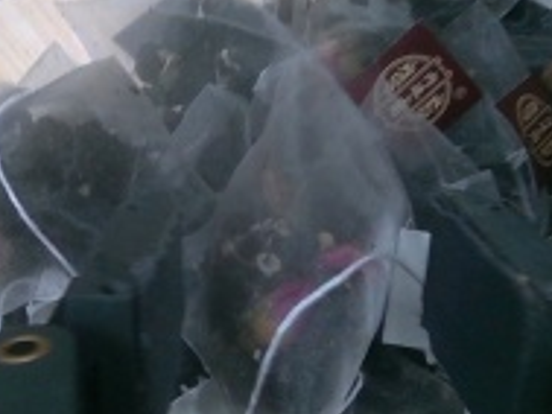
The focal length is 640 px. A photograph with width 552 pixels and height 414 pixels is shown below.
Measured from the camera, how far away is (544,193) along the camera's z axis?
126 mm

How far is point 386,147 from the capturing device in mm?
119

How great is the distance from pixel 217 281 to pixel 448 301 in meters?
0.031

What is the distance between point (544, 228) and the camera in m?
0.125

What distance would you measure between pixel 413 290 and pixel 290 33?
0.207 feet

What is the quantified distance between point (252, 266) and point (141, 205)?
0.060 feet

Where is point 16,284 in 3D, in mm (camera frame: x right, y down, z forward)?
(-46, 14, 110)

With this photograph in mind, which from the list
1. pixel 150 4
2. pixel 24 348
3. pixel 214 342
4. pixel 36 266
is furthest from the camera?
pixel 150 4

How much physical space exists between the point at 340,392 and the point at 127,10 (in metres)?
0.086

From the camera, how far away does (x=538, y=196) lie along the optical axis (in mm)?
125

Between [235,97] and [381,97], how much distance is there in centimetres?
2.9

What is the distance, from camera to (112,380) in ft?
0.225

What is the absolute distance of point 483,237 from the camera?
0.082m

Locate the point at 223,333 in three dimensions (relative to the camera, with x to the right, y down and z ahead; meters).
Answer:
(-0.007, 0.018, 0.088)

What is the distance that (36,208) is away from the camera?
106 mm

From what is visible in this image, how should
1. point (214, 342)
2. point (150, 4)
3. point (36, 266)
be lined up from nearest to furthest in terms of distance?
point (214, 342), point (36, 266), point (150, 4)

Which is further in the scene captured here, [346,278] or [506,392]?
[346,278]

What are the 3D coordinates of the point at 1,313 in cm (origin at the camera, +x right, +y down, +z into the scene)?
(-4.8, 1.9, 10.8)

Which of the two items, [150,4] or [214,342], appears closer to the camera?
[214,342]

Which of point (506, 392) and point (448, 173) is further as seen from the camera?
point (448, 173)

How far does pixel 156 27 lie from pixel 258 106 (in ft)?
0.094

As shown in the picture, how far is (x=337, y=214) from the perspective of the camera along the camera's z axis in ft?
0.303

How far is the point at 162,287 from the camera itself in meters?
0.076
